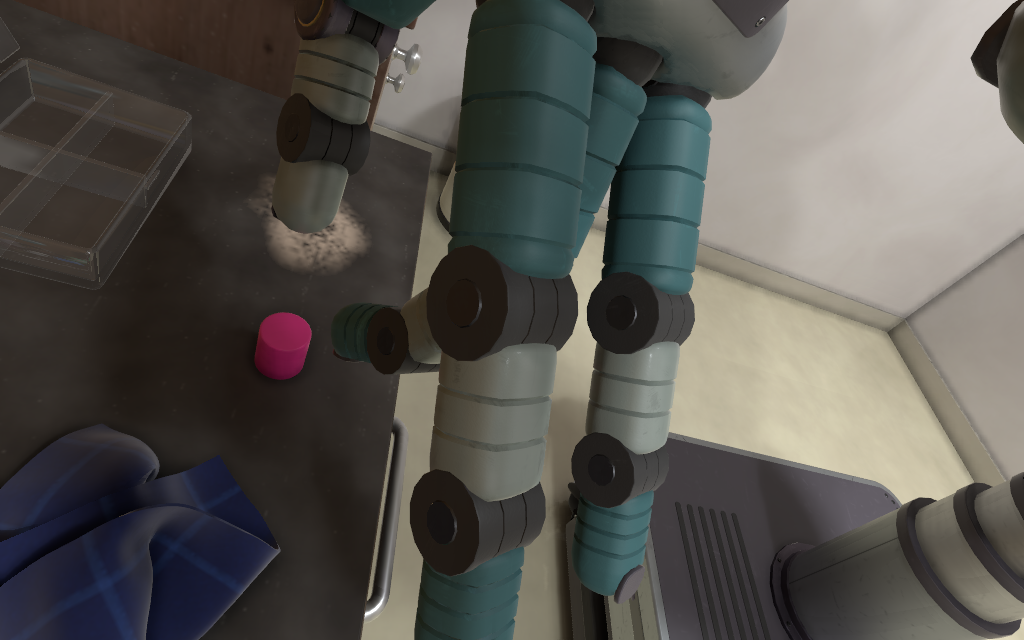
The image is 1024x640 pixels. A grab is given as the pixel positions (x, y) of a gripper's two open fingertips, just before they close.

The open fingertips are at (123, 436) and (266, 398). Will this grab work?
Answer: No

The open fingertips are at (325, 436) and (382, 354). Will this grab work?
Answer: No

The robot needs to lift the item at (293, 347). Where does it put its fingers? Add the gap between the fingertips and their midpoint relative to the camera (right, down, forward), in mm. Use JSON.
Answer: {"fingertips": [[231, 346], [325, 362]], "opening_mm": 46, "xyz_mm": [-121, 18, 301]}

